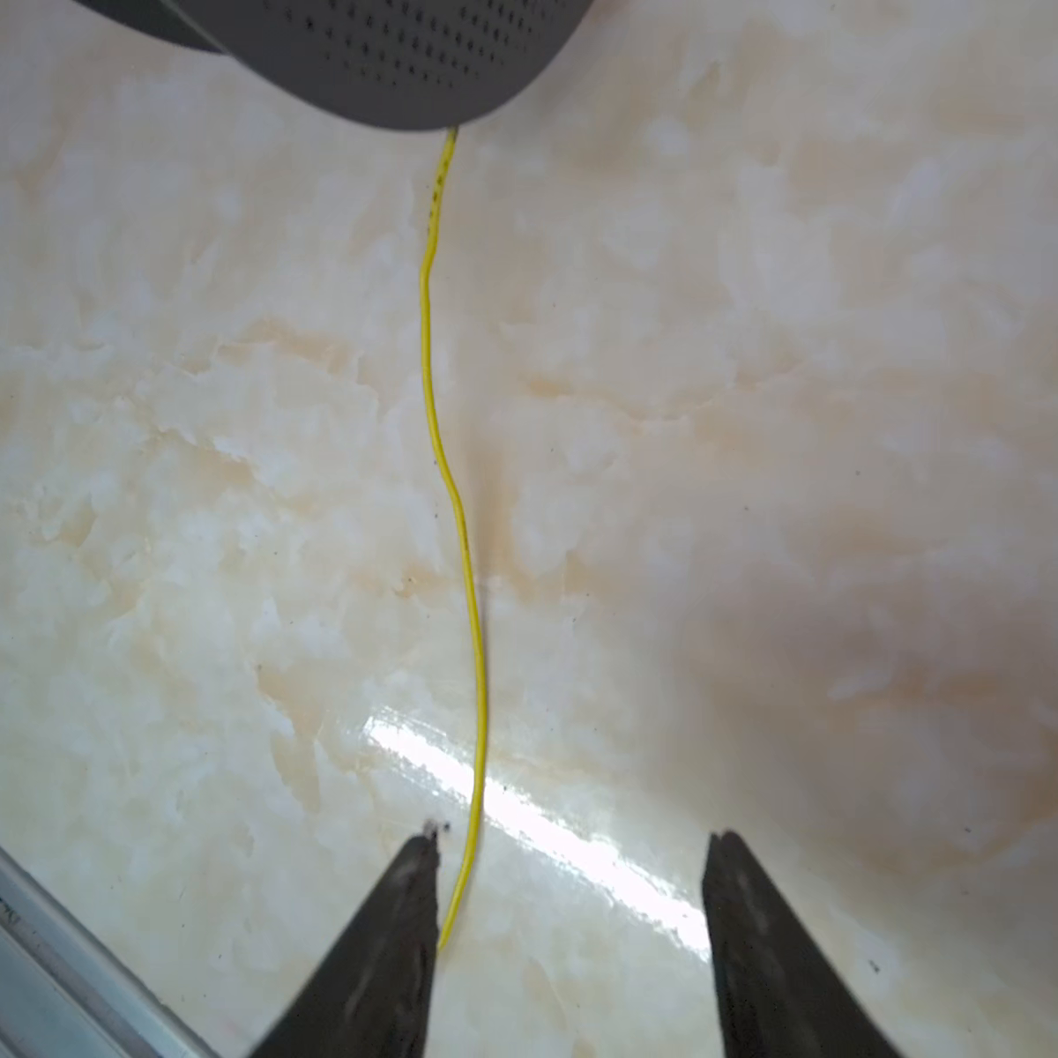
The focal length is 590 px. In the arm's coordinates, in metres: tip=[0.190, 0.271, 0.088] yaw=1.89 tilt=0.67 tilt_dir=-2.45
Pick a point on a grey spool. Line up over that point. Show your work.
Grey spool: at (399, 63)
Where the gripper would land: (639, 759)
Error right in the image ~ -0.034 m
Error up in the image ~ 0.145 m
Image right, in the arm's axes = (cos(yaw), sin(yaw)) = (cos(1.89), sin(1.89)) = (-0.314, 0.949)
Image up, in the arm's axes = (-sin(yaw), cos(yaw)) = (-0.949, -0.314)
Move = error right * image right + error up * image up = -0.034 * (-0.314, 0.949) + 0.145 * (-0.949, -0.314) = (-0.127, -0.078) m
Target = tip + move = (0.190, 0.271) + (-0.127, -0.078) = (0.063, 0.193) m
Length of the move = sqrt((-0.127)**2 + (-0.078)**2) = 0.149 m
Lined up before moving (within 0.02 m)? 0.149 >= 0.02, so no
